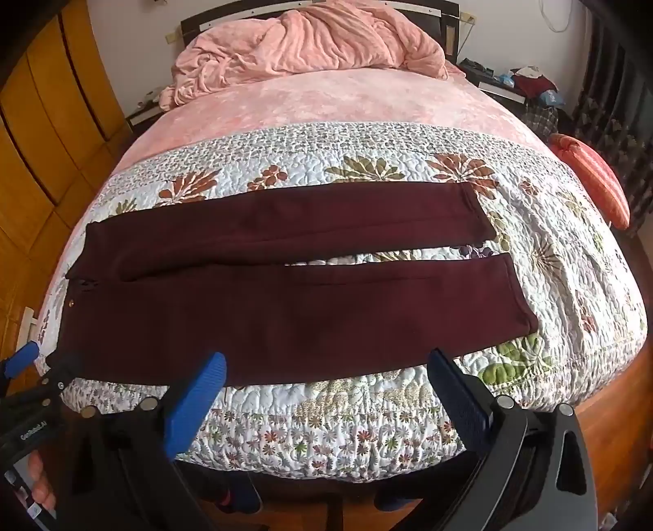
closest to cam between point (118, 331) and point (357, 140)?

Point (118, 331)

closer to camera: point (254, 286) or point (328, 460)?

Point (328, 460)

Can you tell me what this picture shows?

A pair of dark maroon trousers is laid out sideways on a bed with a floral quilt and pink bedding, with black grippers with blue tips in the foreground.

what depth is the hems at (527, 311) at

About 268 millimetres

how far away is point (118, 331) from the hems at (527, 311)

About 615 millimetres

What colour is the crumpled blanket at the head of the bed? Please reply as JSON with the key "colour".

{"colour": "pink"}

